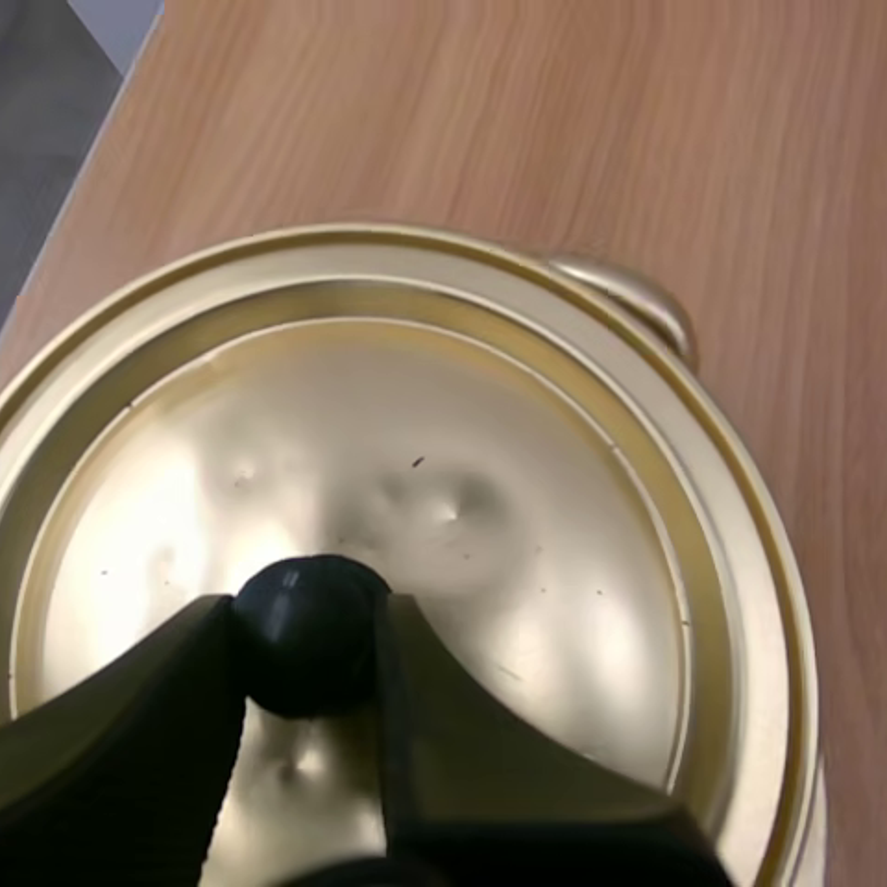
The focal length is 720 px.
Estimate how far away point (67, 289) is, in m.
0.293
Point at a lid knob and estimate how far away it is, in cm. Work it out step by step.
Position in the image: (313, 607)
Opposite edges: (310, 557), (310, 716)
Span in the image = 716 - 557 = 159 px
Physical span: about 2.6 cm
Distance from the camera = focal length * physical span / span in the image = 720 * 2.6 / 159 = 11.8 cm
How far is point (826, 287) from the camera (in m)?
0.228
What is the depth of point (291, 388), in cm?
14.7
